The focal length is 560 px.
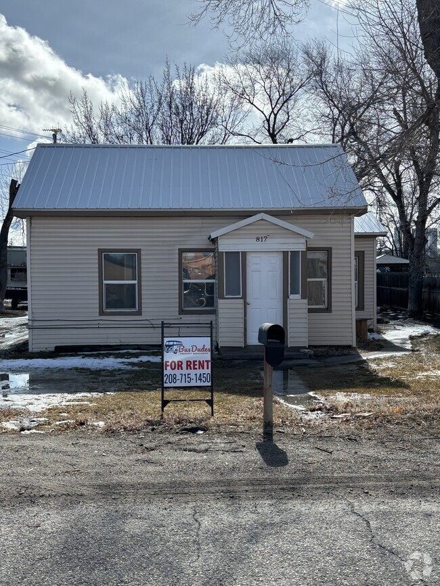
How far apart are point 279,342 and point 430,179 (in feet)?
22.6

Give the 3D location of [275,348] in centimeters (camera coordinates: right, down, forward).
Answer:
(63, 64, 638)

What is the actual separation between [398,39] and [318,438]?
20.8 ft

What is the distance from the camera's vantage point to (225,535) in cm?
392

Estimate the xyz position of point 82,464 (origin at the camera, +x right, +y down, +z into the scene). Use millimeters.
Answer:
(-1312, 1632, 5305)

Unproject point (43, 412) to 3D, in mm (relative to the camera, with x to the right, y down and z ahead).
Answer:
(-2391, 1625, 7551)

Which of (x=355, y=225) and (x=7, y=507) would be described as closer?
(x=7, y=507)

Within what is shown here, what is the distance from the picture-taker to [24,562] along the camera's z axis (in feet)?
11.7

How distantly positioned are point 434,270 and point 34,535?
124 feet

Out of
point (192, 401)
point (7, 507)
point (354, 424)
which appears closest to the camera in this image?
point (7, 507)

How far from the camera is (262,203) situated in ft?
47.4

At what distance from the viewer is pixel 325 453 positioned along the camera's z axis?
5578 mm

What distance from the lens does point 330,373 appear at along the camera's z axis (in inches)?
441

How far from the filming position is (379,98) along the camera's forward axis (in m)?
9.02

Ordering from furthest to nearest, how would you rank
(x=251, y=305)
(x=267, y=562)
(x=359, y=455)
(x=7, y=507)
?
(x=251, y=305), (x=359, y=455), (x=7, y=507), (x=267, y=562)

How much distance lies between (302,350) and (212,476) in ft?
28.7

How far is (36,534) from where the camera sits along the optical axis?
12.8ft

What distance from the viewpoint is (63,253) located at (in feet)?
47.4

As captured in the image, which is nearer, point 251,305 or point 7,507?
point 7,507

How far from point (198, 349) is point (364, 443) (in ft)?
8.56

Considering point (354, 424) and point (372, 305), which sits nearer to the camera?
point (354, 424)

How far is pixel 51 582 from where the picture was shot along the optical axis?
334 centimetres

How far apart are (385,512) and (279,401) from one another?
4277 mm
